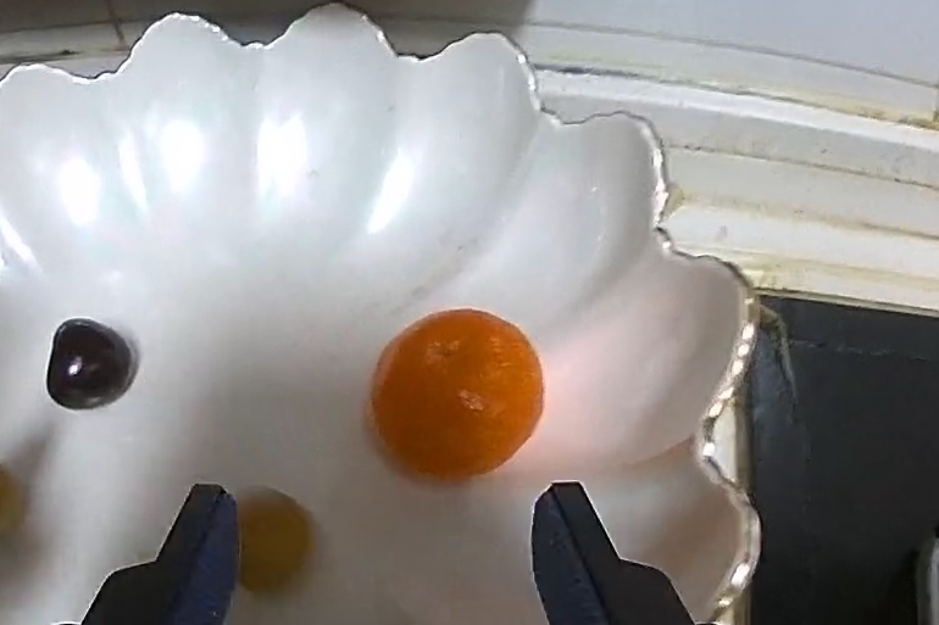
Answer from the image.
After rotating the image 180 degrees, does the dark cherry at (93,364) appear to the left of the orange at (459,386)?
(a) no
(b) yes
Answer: a
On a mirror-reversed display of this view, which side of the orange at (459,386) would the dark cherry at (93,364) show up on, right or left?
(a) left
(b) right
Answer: b
